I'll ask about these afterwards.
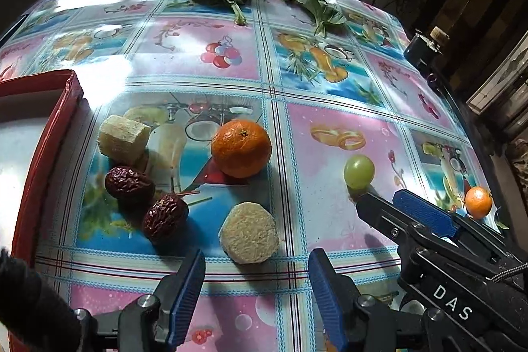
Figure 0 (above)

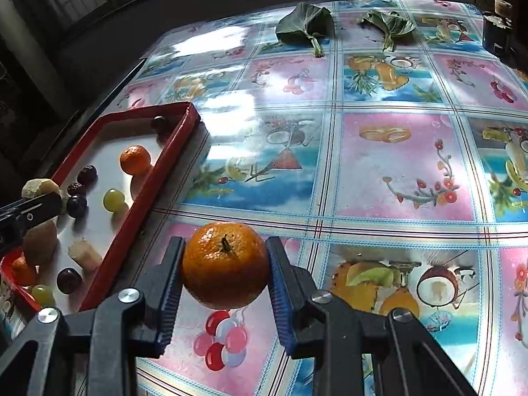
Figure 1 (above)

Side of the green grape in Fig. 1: left.
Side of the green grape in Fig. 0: right.
